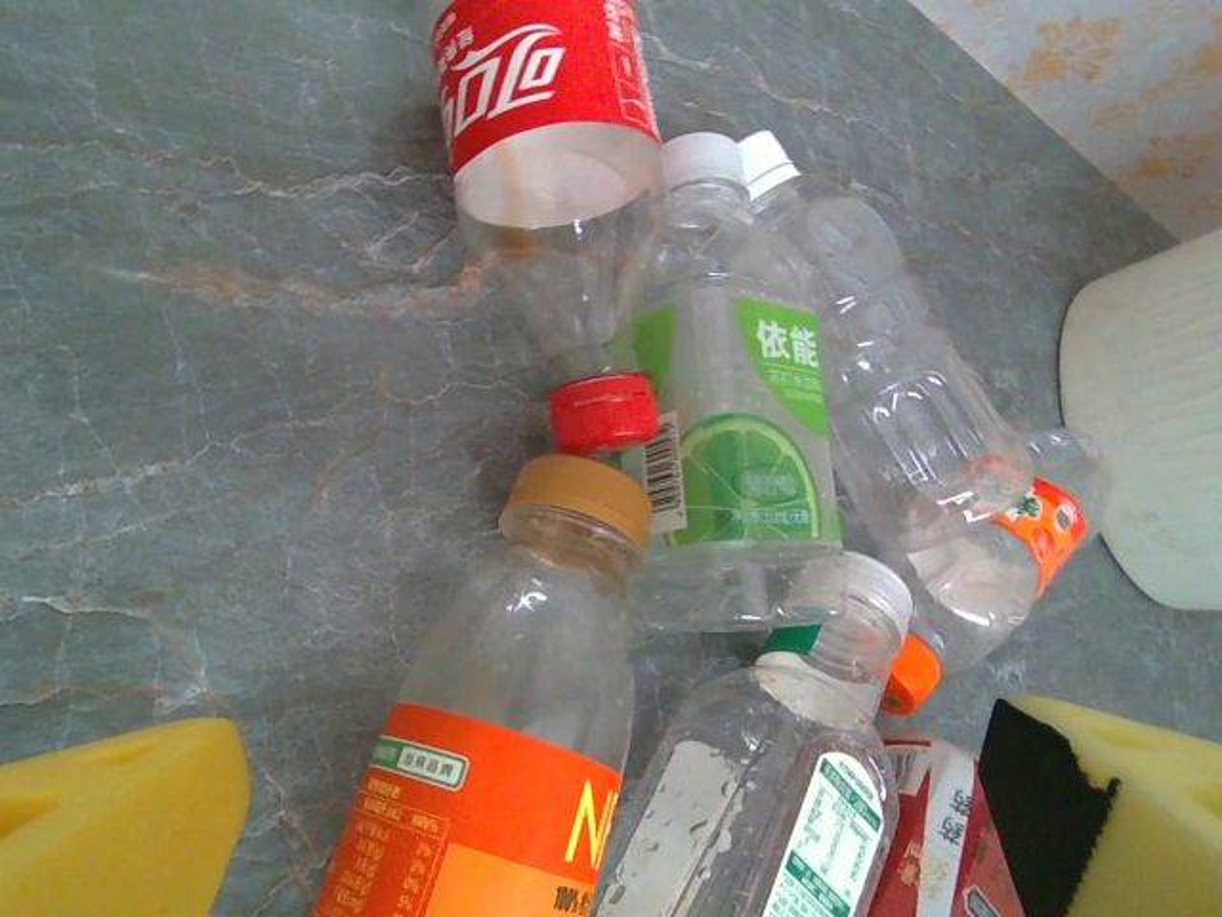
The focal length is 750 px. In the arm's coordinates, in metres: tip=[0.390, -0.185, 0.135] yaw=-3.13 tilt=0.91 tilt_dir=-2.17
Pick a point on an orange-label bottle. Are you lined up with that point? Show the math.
Orange-label bottle: at (478, 820)
Going straight down, the gripper lands at: (382, 703)
Error right in the picture ≈ 0.013 m
Error up in the picture ≈ -0.022 m
Picture right, in the arm's axes = (cos(yaw), sin(yaw)) = (cos(-3.13), sin(-3.13)) = (-1.000, -0.012)
Picture up, in the arm's axes = (-sin(yaw), cos(yaw)) = (0.012, -1.000)
Move = error right × picture right + error up × picture up = 0.013 × (-1.000, -0.012) + (-0.022) × (0.012, -1.000) = (-0.013, 0.022) m
Target = tip + move = (0.390, -0.185) + (-0.013, 0.022) = (0.377, -0.163) m
Distance to move = √((-0.013)² + 0.022²) = 0.026 m
Lined up (within 0.02 m)? 0.026 ≥ 0.02, so no
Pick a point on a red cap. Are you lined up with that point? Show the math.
Red cap: at (600, 411)
Going straight down, the gripper lands at: (382, 703)
Error right in the picture ≈ 0.052 m
Error up in the picture ≈ 0.072 m
Picture right, in the arm's axes = (cos(yaw), sin(yaw)) = (cos(-3.13), sin(-3.13)) = (-1.000, -0.012)
Picture up, in the arm's axes = (-sin(yaw), cos(yaw)) = (0.012, -1.000)
Move = error right × picture right + error up × picture up = 0.052 × (-1.000, -0.012) + 0.072 × (0.012, -1.000) = (-0.051, -0.073) m
Target = tip + move = (0.390, -0.185) + (-0.051, -0.073) = (0.339, -0.258) m
Distance to move = √((-0.051)² + (-0.073)²) = 0.089 m
Lined up (within 0.02 m)? 0.089 ≥ 0.02, so no
